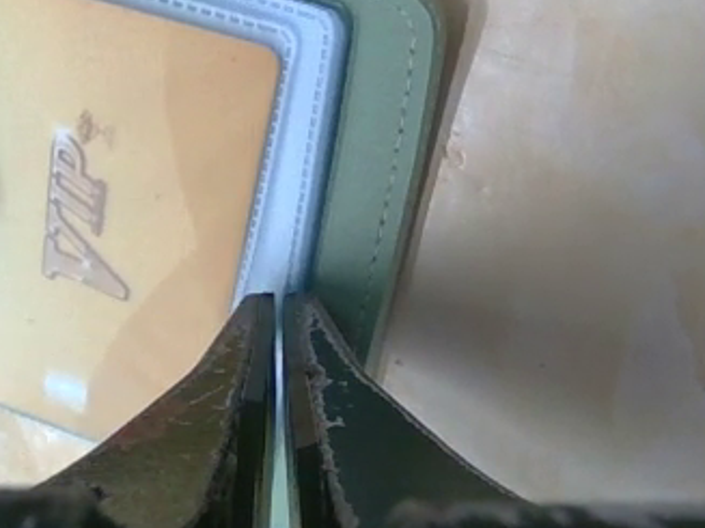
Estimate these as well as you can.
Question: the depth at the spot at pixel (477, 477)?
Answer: about 3.2 in

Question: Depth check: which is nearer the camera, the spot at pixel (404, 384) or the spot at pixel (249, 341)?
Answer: the spot at pixel (249, 341)

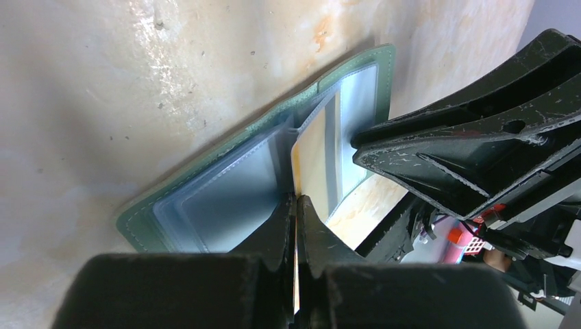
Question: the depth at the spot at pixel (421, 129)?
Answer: about 7.0 in

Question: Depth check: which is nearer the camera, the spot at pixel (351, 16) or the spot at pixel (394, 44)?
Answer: the spot at pixel (351, 16)

